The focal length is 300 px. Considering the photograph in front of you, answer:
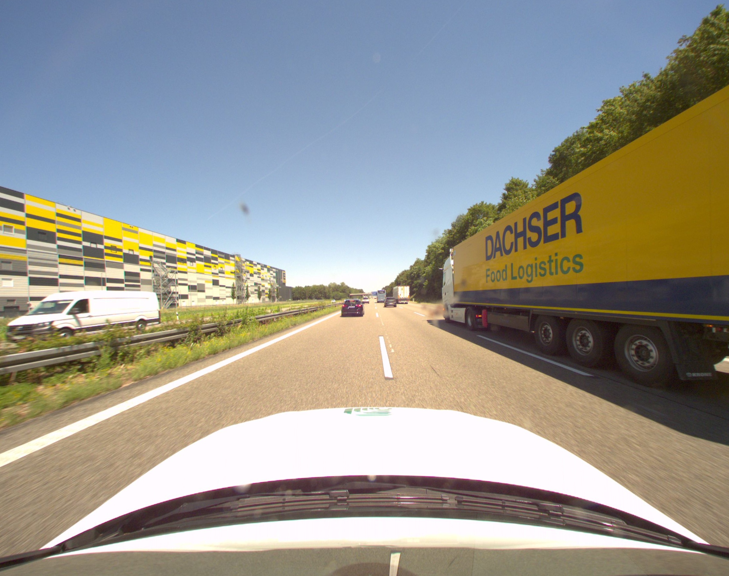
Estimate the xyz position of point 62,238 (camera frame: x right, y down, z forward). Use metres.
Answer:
(-77.23, -12.24, 75.71)

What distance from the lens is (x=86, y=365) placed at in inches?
255

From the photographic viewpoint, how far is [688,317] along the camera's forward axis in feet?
13.3

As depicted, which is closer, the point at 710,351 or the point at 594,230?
the point at 710,351

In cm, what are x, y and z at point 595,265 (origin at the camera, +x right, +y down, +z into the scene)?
(444, -41, 570)

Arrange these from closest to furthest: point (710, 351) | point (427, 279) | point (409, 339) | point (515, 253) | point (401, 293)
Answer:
point (710, 351) → point (515, 253) → point (409, 339) → point (401, 293) → point (427, 279)

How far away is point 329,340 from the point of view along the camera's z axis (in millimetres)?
10422

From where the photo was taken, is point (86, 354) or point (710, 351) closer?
point (710, 351)

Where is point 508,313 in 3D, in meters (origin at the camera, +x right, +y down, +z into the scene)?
(4.59, 0.82, 9.42)

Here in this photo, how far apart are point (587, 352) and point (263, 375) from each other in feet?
21.6

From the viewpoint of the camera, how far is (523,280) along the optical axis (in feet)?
27.5

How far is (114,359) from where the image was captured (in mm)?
7050

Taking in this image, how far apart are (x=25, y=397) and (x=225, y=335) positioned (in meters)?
6.36

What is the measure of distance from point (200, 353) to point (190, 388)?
3168 mm

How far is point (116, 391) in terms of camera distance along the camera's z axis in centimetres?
497

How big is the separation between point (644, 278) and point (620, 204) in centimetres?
135

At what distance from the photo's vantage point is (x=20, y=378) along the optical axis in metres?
5.69

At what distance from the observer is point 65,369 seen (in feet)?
19.5

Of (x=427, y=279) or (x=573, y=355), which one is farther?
(x=427, y=279)

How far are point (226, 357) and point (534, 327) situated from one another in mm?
8244

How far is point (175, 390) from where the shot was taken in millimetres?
4946

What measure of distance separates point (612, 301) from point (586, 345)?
1178 mm

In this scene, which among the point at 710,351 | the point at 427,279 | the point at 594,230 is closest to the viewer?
the point at 710,351
